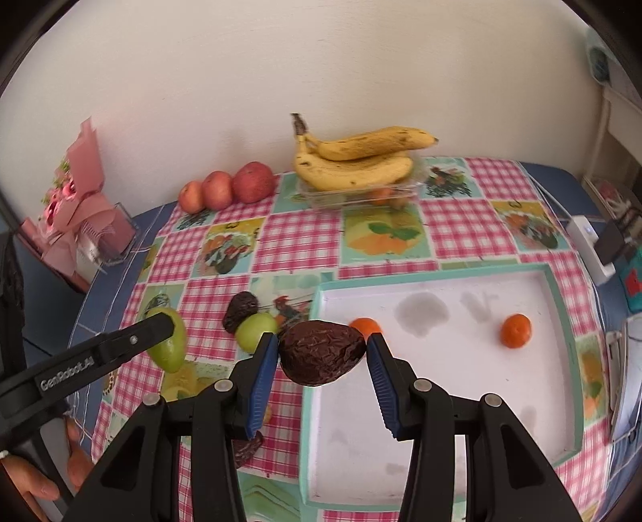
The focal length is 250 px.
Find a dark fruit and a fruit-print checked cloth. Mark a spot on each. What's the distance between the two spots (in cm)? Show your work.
Dark fruit: pixel (317, 352), depth ≈ 10.8 cm
Fruit-print checked cloth: pixel (464, 229), depth ≈ 28.8 cm
Gap in the image plane ≈ 22.0 cm
Depth gap = 28.8 − 10.8 = 18.0 cm
Straight-line distance = √(gap in the image plane² + depth gap²) = √(22.0² + 18.0²) = 28.4 cm
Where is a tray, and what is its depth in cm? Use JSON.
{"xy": [353, 466], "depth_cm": 17.9}
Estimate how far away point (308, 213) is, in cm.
38.4
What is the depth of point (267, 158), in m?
0.451
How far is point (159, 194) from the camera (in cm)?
53.0
